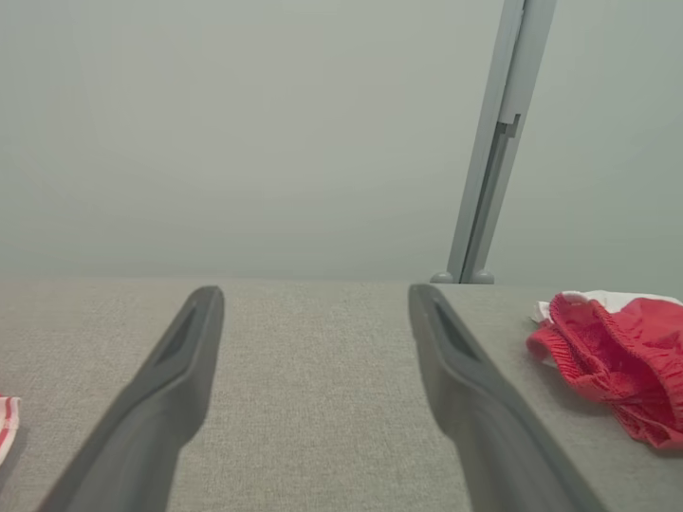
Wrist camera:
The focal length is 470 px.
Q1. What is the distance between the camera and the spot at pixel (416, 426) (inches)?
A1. I'd estimate 10.7 in.

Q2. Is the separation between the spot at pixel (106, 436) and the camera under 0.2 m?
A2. yes

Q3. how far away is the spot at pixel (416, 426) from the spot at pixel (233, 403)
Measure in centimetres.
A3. Roughly 10.5 cm.

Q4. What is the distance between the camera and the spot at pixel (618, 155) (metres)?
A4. That's 0.730 m.

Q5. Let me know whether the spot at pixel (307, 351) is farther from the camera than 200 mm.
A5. yes

